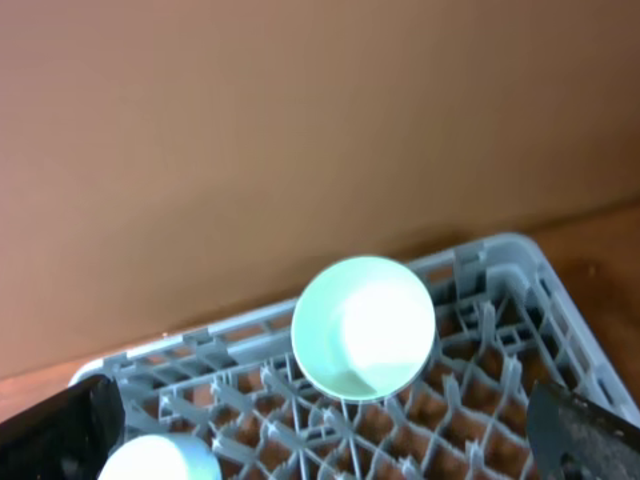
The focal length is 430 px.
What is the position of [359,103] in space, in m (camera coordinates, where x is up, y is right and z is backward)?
(0.111, 0.032, -0.351)

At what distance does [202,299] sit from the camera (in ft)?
1.741

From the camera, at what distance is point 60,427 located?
0.074 metres

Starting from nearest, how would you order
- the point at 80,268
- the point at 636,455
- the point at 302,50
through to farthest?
the point at 636,455, the point at 302,50, the point at 80,268

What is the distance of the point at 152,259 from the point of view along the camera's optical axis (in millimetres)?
464

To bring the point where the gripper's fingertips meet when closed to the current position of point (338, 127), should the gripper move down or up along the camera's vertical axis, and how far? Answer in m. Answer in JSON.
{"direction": "up", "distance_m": 0.130}

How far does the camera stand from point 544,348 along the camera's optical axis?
0.413 metres

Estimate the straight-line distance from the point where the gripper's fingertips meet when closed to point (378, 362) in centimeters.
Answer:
28.8

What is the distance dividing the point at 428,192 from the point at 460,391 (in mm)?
198

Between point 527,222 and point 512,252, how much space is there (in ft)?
0.367

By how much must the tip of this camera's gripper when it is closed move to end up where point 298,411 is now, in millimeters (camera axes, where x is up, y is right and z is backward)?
(-144, -23, -355)

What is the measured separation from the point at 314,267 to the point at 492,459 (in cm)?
26.2

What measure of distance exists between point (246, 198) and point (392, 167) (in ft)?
0.466

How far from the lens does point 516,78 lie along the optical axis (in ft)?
1.163

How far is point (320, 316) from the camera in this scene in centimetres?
38.4

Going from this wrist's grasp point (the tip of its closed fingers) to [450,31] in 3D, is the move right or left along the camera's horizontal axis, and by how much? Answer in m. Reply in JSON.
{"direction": "right", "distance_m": 0.096}

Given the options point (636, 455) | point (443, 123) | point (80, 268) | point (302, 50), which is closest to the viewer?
point (636, 455)

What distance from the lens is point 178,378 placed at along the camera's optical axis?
0.504m

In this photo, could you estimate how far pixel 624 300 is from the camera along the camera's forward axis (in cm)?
43.3

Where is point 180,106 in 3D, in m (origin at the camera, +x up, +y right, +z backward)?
(0.103, -0.107, -0.330)

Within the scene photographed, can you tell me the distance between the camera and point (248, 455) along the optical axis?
42.9cm

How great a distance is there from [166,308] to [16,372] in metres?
0.264

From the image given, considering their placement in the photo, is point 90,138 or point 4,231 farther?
point 4,231

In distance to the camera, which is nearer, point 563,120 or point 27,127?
point 27,127

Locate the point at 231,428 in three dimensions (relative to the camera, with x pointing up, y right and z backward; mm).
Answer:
(-200, -94, -456)

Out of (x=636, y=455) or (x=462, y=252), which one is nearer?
(x=636, y=455)

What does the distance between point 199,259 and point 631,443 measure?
447mm
